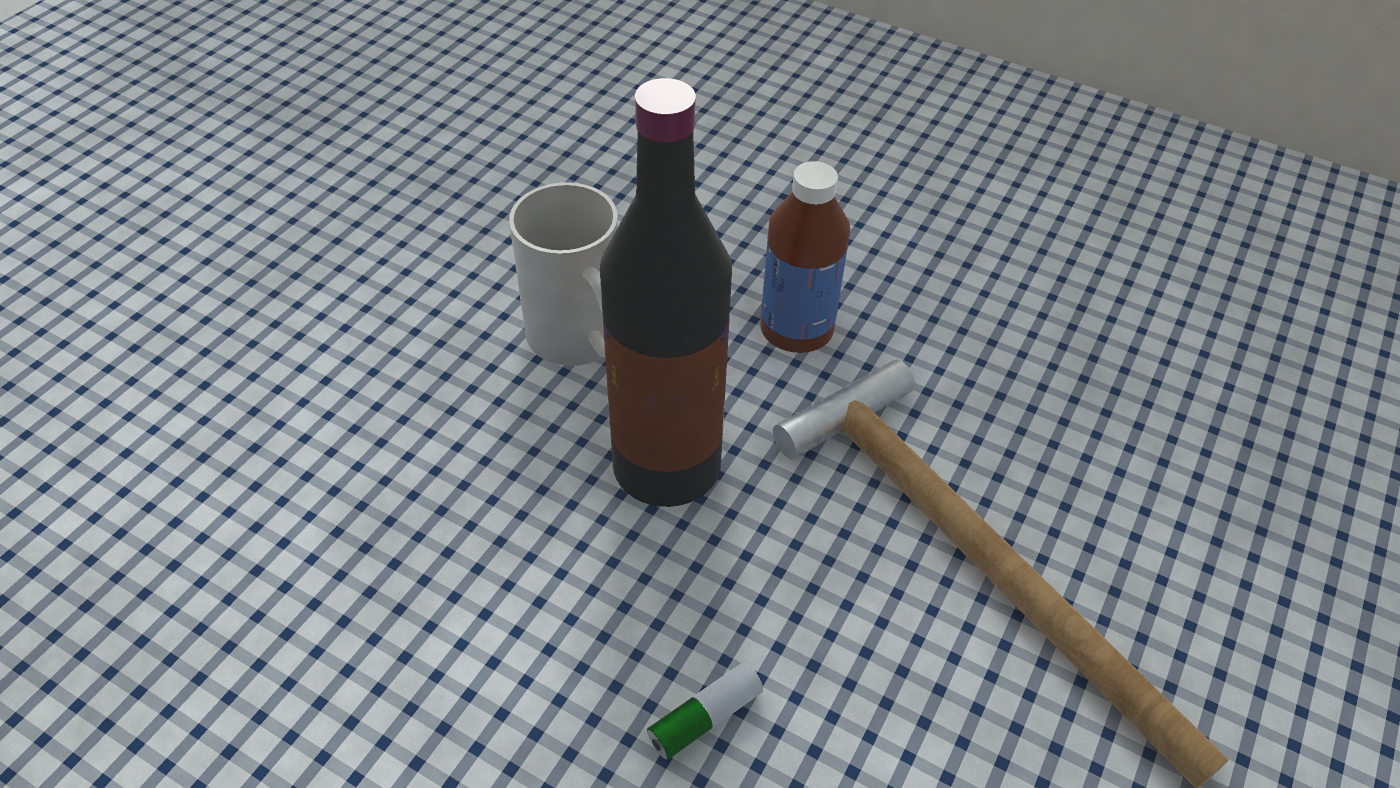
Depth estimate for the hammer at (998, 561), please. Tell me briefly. The camera is 0.707 m from the hammer at (998, 561).
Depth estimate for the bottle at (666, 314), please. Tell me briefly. The camera is 0.617 m from the bottle at (666, 314).
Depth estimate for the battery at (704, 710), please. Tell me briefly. The camera is 0.642 m from the battery at (704, 710).
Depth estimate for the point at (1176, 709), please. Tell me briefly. The camera is 0.645 m from the point at (1176, 709).
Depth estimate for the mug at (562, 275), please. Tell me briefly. The camera is 0.769 m from the mug at (562, 275).
